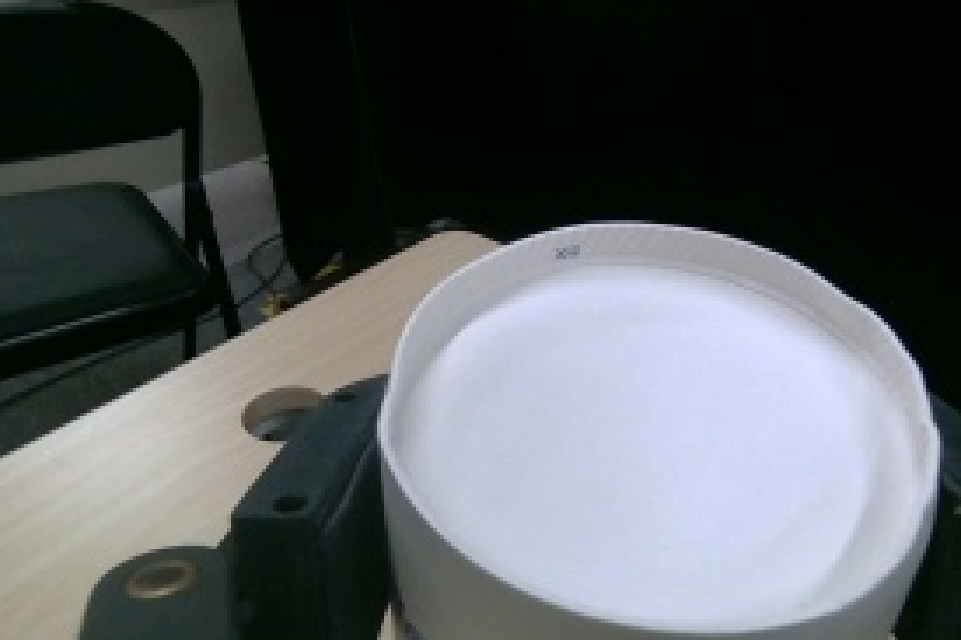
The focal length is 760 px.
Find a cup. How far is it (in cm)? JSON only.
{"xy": [658, 438], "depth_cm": 8.3}
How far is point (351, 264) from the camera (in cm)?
166.1
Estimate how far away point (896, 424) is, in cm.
8.3
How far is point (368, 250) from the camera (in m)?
1.606
